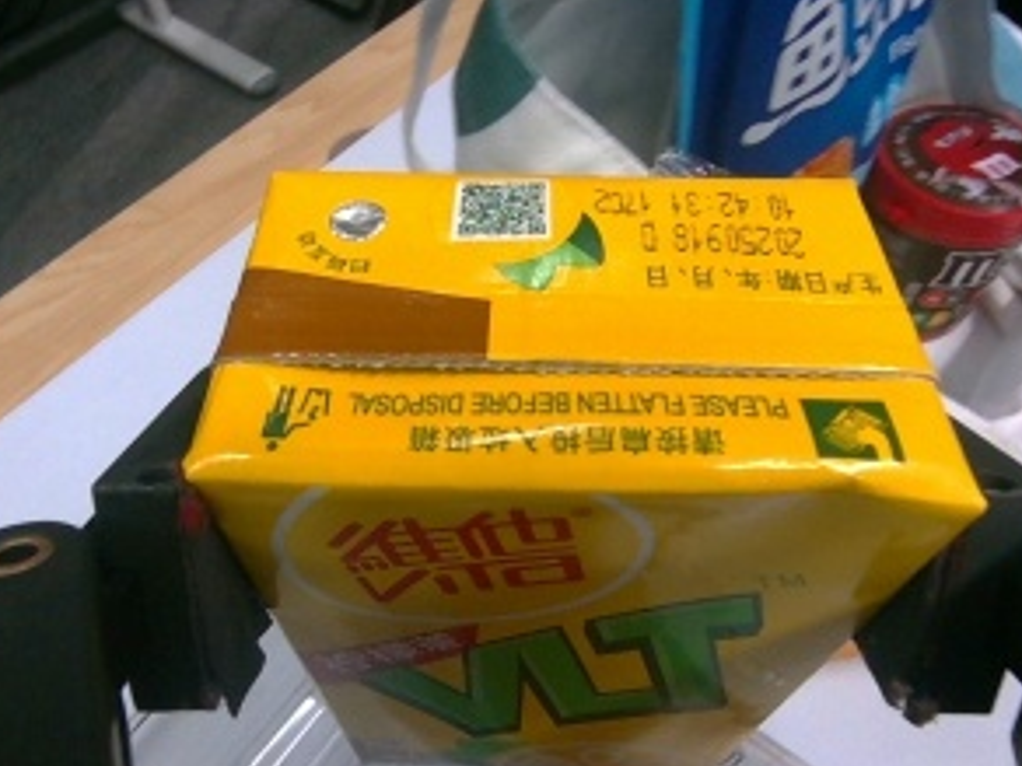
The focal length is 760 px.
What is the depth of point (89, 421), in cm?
32.6
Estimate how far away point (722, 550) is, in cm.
7.2
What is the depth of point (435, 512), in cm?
6.9
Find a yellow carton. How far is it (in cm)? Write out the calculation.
Location: (575, 463)
Edges: (187, 471), (971, 481)
Size in pixels = √((971 − 187)² + (481 − 471)²) = 784 px
True size ≈ 6.9 cm
Depth = focal length × true size ÷ size in pixels = 760 × 6.9 ÷ 784 = 6.7 cm
